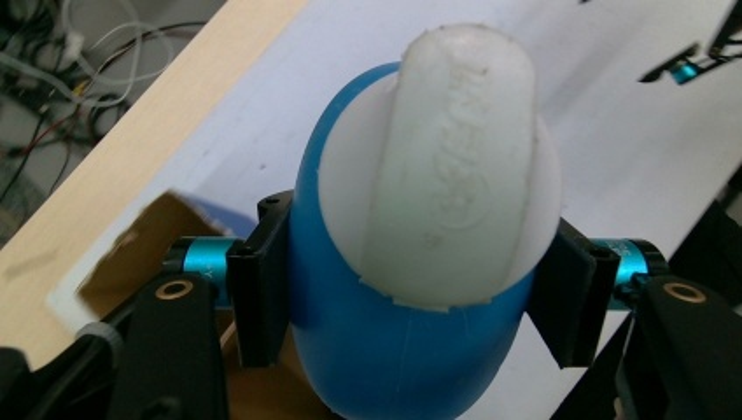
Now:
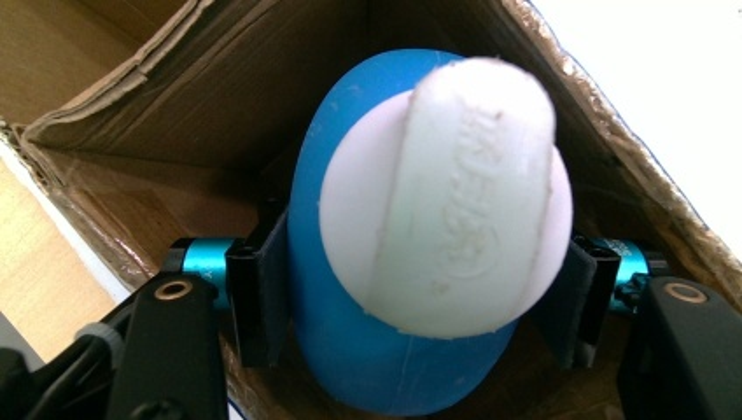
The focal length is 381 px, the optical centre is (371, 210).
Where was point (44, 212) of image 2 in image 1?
hidden
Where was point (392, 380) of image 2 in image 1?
moved
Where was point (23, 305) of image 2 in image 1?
out of view
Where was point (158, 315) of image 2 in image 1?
on the gripper
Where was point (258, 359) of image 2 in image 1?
on the gripper
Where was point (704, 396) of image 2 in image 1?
on the gripper
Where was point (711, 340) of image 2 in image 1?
on the gripper
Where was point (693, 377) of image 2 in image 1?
on the gripper
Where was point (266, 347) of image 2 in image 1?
on the gripper
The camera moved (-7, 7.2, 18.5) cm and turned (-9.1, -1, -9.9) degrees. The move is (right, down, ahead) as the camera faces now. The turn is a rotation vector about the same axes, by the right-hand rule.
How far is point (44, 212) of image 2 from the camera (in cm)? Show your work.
Match in image 1: hidden, so can't triangulate
Estimated depth ≈ 24.6 cm
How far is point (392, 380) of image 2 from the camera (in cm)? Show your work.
Match in image 1: it moved, so can't triangulate
Estimated depth ≈ 8.2 cm
